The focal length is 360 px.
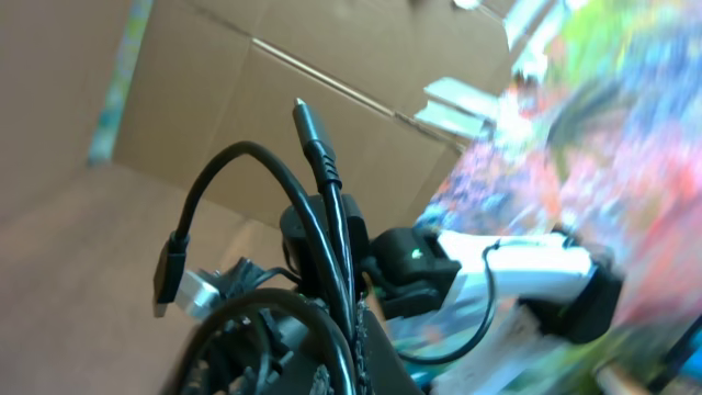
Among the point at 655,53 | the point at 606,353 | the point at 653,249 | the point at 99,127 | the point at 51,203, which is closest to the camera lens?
the point at 51,203

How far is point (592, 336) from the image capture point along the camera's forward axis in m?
0.428

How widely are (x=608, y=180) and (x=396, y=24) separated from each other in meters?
0.779

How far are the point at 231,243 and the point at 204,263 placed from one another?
110 millimetres

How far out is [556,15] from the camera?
2.724 ft

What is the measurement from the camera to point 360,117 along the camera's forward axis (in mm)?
899

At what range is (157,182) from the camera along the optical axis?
0.923 metres

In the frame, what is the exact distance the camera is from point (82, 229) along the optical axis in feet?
2.233

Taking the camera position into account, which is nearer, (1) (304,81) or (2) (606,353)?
(1) (304,81)

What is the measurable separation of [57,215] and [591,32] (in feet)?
4.065

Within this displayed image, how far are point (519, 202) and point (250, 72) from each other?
2.709 ft

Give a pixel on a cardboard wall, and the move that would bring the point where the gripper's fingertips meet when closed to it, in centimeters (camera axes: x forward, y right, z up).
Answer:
[218, 110], offset (77.1, -32.3, 24.7)

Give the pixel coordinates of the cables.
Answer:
[318, 236]

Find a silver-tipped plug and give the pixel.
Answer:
(170, 279)

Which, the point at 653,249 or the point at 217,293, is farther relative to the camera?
the point at 653,249

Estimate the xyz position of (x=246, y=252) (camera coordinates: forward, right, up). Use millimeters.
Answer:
(863, -256, -133)

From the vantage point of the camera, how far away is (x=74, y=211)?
70.8cm

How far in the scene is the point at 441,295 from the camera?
34.2 centimetres

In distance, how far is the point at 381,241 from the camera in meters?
0.359

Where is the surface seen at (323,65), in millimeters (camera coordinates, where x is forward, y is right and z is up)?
(836, -68, 311)
